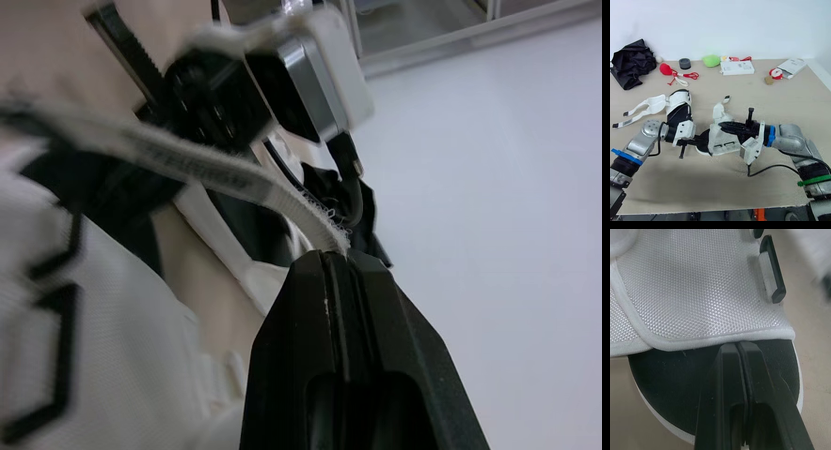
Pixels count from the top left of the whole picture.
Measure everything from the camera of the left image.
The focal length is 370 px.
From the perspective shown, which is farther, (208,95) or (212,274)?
(212,274)

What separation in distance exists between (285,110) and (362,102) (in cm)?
3.2

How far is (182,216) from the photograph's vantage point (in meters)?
0.282

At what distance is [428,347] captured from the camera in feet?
0.207

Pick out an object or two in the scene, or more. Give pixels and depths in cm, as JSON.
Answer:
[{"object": "white strap", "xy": [216, 173], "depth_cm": 8.7}]

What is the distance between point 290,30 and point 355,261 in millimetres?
90

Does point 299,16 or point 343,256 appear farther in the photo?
point 299,16

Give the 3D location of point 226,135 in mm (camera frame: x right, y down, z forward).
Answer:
(-39, -46, 187)

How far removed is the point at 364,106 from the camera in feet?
0.464

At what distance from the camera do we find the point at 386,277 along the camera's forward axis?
0.248 ft

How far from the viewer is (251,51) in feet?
0.479

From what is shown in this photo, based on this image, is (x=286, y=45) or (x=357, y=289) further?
(x=286, y=45)

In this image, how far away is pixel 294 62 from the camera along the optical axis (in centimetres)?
12.4

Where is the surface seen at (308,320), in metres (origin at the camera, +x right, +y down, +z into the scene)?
(0.001, 0.017, 0.063)

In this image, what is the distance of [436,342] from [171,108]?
0.169 meters

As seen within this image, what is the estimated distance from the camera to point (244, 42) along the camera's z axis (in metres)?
0.153

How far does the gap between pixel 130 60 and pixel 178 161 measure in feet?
0.370

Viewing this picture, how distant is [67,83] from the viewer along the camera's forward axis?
21.7 centimetres
